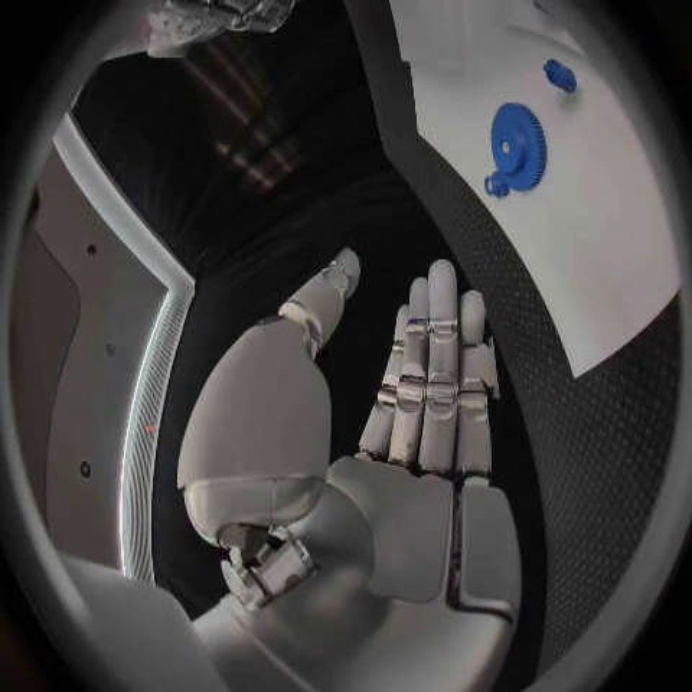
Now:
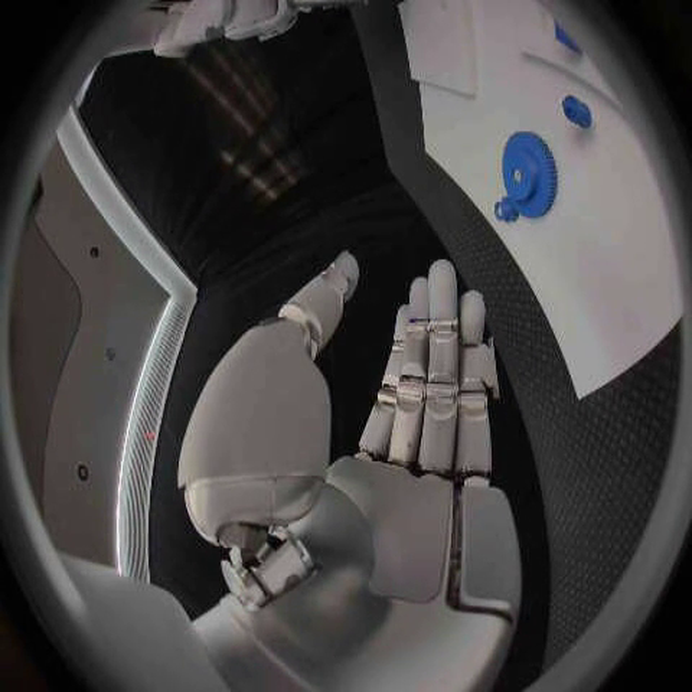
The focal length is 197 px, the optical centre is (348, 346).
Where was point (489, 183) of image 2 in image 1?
[479, 158]
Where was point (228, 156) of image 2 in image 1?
[223, 147]
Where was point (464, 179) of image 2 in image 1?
[455, 157]
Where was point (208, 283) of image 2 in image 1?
[206, 274]
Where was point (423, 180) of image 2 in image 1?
[416, 162]
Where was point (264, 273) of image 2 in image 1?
[262, 262]
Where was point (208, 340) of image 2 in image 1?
[207, 332]
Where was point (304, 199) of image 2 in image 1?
[301, 187]
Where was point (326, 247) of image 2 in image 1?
[323, 234]
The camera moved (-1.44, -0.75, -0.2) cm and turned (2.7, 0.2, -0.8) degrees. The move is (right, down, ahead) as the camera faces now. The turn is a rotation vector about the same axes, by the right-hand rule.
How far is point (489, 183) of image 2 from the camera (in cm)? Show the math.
In image 1: (479, 158)
Lens distortion: too large to triangulate
Estimated depth ≈ 16.1 cm
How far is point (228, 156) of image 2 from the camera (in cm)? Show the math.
In image 1: (223, 147)
Lens distortion: too large to triangulate
Estimated depth ≈ 86.4 cm
